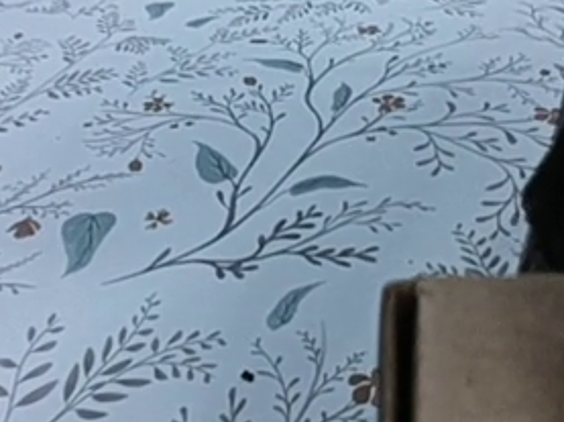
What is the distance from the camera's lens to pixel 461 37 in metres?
0.377

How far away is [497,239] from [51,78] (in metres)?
0.236

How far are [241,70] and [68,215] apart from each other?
5.19 inches

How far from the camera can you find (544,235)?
7.6 cm

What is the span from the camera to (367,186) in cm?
25.6

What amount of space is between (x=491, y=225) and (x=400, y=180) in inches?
1.61

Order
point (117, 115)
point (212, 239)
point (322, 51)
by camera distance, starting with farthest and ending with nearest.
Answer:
point (322, 51), point (117, 115), point (212, 239)

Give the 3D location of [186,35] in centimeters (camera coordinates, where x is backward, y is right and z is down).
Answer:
(-38.0, -5.5, -9.7)

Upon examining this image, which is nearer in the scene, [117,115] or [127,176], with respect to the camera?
[127,176]

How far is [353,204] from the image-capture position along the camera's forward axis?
24.7 centimetres

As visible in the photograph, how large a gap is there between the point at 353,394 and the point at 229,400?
0.033 m

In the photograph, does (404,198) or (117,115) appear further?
(117,115)

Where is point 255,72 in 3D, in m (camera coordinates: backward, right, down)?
(-0.339, -0.014, -0.068)

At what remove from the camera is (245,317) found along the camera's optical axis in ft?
0.667

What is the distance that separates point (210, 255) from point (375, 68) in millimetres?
160

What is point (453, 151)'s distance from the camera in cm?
27.5

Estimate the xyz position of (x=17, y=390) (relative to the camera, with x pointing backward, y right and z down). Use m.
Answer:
(-0.182, -0.075, 0.049)

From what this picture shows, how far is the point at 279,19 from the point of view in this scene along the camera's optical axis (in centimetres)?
40.0

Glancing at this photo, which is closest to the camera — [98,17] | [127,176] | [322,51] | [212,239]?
[212,239]

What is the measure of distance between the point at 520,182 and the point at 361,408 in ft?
0.412

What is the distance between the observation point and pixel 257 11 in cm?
41.1

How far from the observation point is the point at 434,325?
56mm
